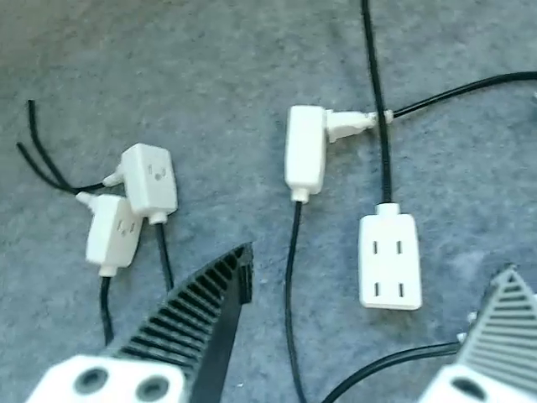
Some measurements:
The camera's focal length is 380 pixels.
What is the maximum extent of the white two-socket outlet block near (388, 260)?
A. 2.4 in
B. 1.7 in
A
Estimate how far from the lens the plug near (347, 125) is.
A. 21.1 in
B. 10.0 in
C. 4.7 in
B
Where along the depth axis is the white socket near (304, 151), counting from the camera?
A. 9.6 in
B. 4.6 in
A
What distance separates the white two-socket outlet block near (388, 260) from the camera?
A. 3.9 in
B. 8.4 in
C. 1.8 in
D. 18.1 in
B
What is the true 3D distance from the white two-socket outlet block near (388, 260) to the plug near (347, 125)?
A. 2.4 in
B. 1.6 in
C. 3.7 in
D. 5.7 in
C
